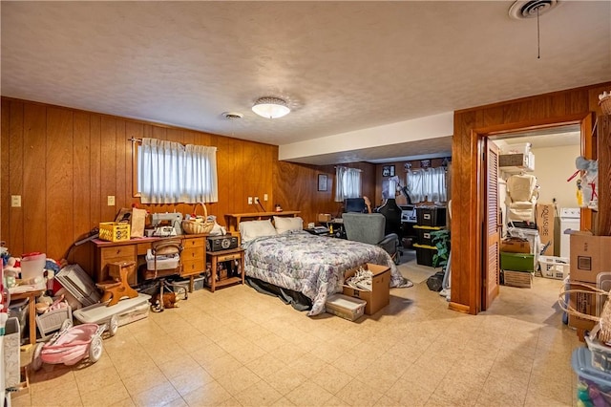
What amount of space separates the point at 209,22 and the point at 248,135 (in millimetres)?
2970

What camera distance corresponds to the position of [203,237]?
3.90 m

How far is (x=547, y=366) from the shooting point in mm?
2158

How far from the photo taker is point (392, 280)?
408cm

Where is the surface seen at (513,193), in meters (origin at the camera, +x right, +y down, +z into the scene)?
(3.66, -0.18, 4.98)

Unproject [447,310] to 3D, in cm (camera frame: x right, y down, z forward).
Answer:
(161, 122, 321)

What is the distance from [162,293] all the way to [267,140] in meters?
2.91

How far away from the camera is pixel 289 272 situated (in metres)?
3.49

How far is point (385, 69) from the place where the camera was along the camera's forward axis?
2221mm

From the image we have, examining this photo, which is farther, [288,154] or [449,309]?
[288,154]

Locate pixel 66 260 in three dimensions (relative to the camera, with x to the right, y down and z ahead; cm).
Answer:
(-278, 66, 329)

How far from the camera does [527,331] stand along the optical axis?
2.73m

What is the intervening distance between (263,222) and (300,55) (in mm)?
3196

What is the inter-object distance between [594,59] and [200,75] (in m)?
2.97

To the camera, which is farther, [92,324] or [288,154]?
[288,154]

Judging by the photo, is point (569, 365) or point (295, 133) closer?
point (569, 365)

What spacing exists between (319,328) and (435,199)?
17.2 feet

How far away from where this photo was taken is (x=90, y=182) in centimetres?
343

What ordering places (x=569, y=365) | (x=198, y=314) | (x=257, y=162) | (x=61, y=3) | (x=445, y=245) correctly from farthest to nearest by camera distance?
1. (x=257, y=162)
2. (x=445, y=245)
3. (x=198, y=314)
4. (x=569, y=365)
5. (x=61, y=3)

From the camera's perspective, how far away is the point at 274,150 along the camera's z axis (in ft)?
17.9

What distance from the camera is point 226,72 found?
89.8 inches

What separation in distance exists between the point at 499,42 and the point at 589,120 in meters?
1.46

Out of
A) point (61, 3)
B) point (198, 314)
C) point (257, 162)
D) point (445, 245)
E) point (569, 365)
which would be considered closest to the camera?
point (61, 3)
